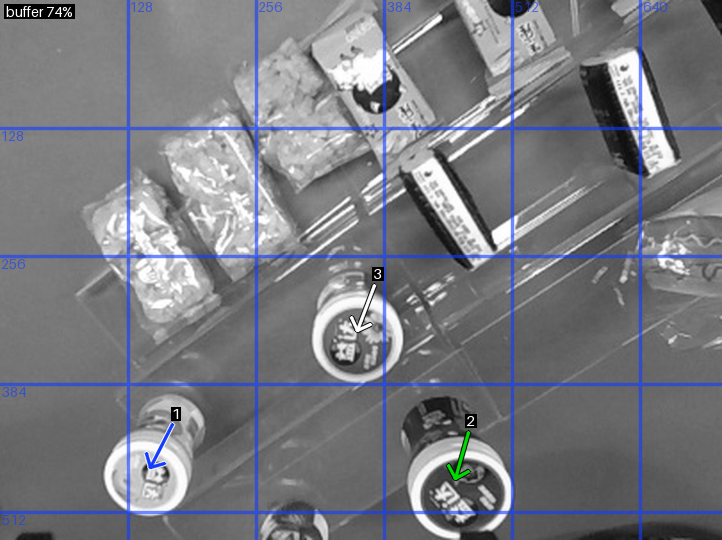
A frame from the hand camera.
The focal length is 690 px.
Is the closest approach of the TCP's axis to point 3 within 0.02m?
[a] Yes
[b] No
b
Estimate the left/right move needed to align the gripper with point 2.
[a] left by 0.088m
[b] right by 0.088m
b
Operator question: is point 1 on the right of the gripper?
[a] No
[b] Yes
a
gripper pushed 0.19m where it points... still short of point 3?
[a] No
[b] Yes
b
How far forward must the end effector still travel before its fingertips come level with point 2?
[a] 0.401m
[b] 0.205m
b
